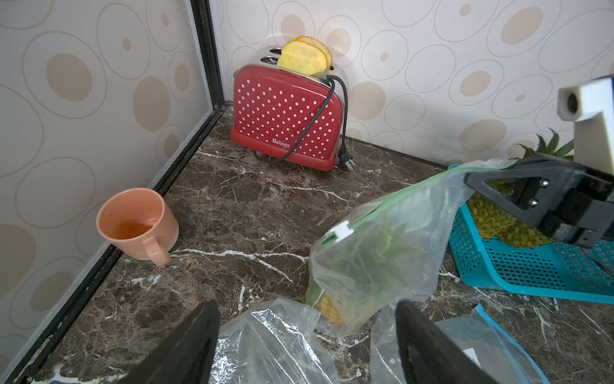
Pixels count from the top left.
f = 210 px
In this image, the depth of the red toaster located at (282,112) is roughly 18.3 inches.
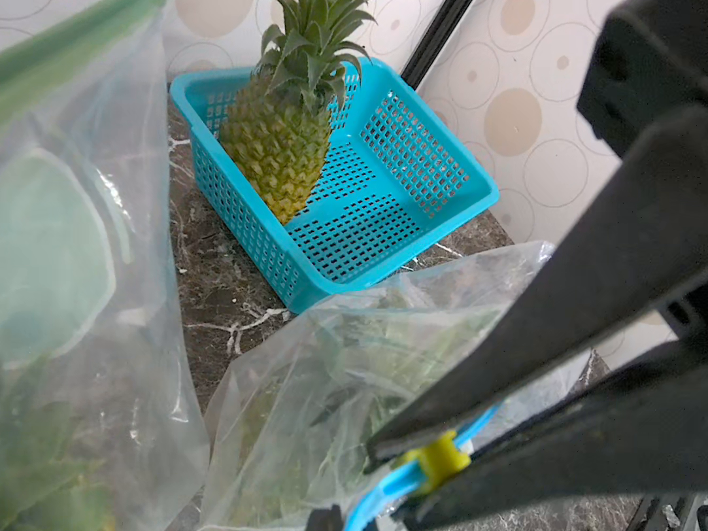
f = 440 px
In this image, the depth of the teal basket located at (404,194) is roughly 26.1 inches.
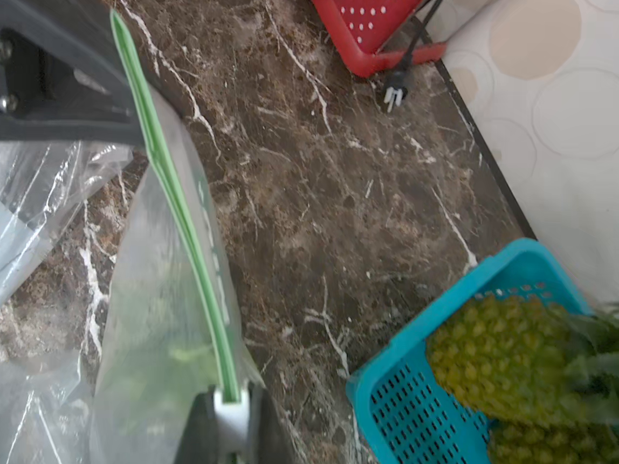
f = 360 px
In this image, the depth of the white slider located at (231,415) is roughly 3.2 inches.
